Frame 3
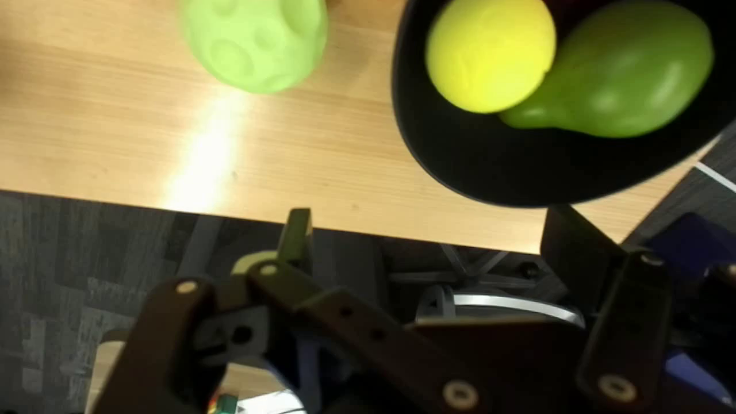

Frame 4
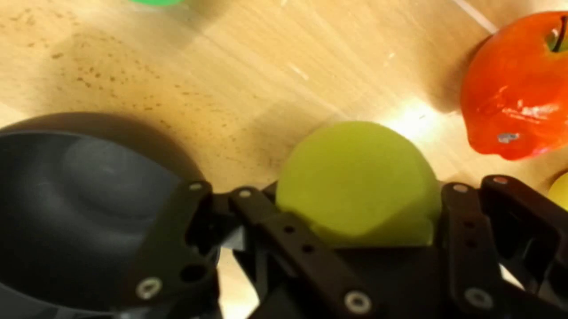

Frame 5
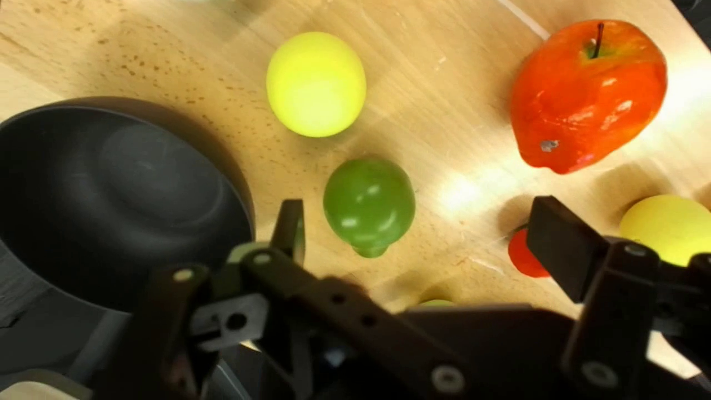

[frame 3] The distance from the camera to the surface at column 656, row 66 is 6.6 in.
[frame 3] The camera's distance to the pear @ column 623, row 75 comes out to 6.8 in.
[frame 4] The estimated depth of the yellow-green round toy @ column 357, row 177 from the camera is 4.4 in.
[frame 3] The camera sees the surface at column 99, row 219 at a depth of 60.5 in.
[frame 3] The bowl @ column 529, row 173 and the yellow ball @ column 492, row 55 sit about 3.1 in from each other.
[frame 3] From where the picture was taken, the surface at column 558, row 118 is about 8.0 in away.
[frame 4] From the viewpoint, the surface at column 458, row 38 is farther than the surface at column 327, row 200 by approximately 4.0 in.
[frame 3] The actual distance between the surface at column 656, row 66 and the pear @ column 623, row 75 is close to 0.4 in.
